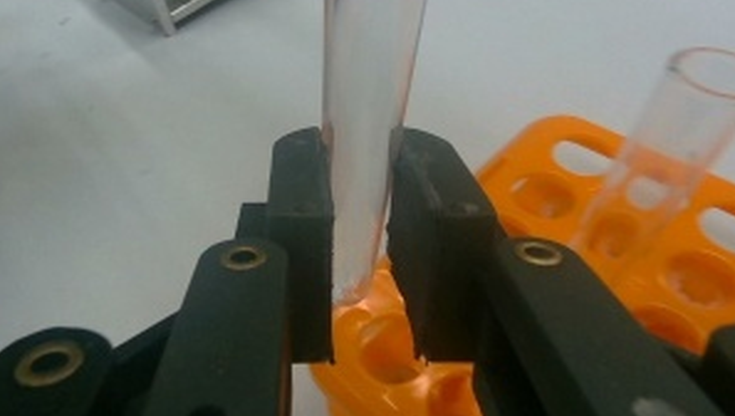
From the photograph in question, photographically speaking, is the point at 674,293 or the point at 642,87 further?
the point at 642,87

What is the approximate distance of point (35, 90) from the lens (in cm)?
29.9

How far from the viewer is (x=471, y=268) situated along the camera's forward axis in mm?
80

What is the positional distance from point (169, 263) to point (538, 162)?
14.6 centimetres

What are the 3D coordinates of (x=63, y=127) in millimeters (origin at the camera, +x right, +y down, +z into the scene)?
(-166, -44, 277)

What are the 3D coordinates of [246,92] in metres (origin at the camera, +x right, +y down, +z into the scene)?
(-0.066, -0.063, 0.286)

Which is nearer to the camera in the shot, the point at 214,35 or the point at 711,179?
the point at 711,179

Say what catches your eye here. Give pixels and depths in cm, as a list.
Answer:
- blue-capped tube (372,70): 7.2 cm

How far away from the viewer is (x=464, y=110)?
0.874ft

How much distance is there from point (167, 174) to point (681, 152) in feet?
0.696

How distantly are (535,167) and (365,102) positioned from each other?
0.111m

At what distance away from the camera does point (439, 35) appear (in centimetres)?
30.8

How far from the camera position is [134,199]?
0.788 ft

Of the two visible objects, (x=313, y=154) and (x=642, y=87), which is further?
(x=642, y=87)

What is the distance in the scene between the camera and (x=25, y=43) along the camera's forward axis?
334 millimetres

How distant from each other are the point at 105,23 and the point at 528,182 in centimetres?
30.7

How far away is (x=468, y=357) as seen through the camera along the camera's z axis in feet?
0.282

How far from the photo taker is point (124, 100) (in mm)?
288
